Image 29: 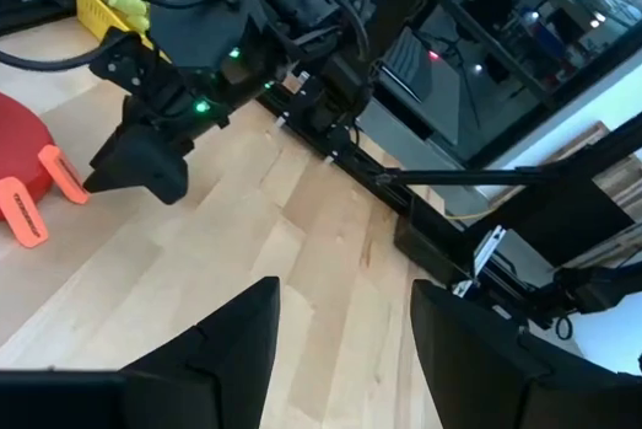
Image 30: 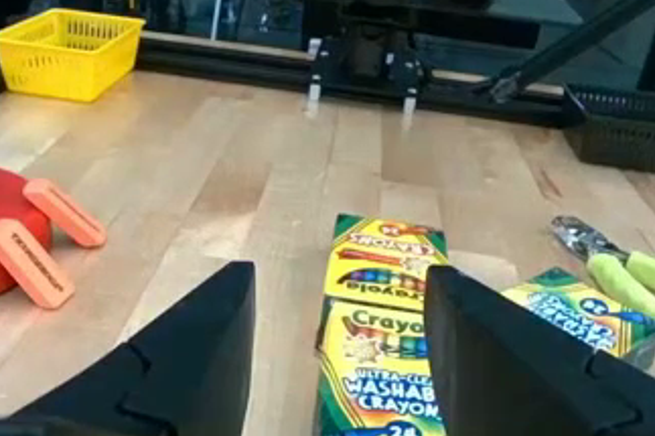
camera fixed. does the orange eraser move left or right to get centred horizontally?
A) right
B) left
A) right
